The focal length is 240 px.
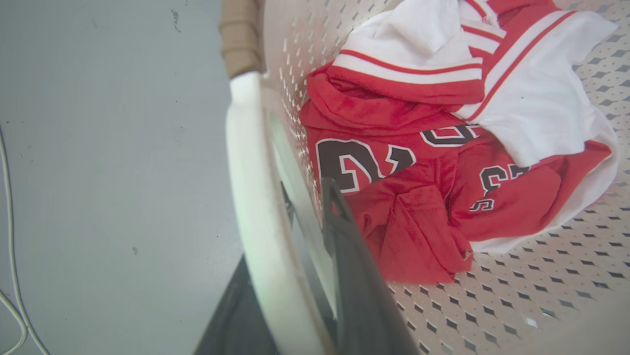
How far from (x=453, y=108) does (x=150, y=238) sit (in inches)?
19.90

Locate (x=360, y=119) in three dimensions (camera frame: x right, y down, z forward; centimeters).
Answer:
(3.9, -4.3, 20.3)

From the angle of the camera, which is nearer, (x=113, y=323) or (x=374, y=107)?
(x=374, y=107)

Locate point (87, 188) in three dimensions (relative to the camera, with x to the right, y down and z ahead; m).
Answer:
(-0.418, 0.034, 0.424)

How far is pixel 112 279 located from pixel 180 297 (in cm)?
13.7

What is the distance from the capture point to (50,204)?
1.398 feet

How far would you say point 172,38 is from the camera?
1.354 ft

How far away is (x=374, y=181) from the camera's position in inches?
8.53

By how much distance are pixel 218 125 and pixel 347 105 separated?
0.290 metres

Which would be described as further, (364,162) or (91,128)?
(91,128)

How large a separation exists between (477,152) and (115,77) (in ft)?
1.853

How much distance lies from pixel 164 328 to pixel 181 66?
0.484 meters

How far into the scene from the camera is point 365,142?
0.713ft

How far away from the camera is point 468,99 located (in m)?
0.195

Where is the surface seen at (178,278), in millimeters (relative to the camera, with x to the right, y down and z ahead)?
(-249, 200, 433)

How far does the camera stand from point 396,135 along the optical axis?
217 mm

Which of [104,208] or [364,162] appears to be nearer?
[364,162]

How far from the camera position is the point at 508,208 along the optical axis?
21.8 cm

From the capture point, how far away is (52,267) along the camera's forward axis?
0.435m

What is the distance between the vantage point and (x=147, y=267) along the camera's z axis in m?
0.432

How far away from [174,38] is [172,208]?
30.1cm
